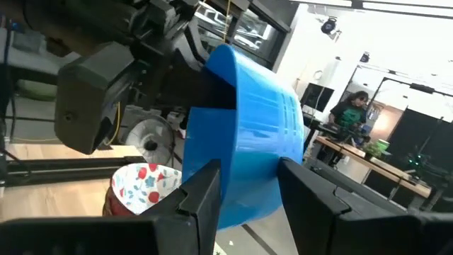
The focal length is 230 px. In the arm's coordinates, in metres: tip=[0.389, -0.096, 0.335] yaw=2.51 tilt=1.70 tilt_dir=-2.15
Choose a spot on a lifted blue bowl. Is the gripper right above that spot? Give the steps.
Lifted blue bowl: at (248, 142)
Going straight down, the gripper lands at: (253, 168)
Gap right in the picture ≈ -0.007 m
Gap up in the picture ≈ -0.003 m
Picture right, in the arm's axes = (cos(yaw), sin(yaw)) = (cos(2.51), sin(2.51)) = (-0.807, 0.590)
Picture up, in the arm's axes = (-sin(yaw), cos(yaw)) = (-0.590, -0.807)
Move = gap right · picture right + gap up · picture up = -0.007 · (-0.807, 0.590) + (-0.003) · (-0.590, -0.807) = (0.007, -0.002) m
Target = tip + move = (0.389, -0.096) + (0.007, -0.002) = (0.396, -0.098) m
Distance to move = √(0.007² + (-0.002)²) = 0.007 m
Lined up (within 0.02 m)? 0.007 < 0.02, so yes
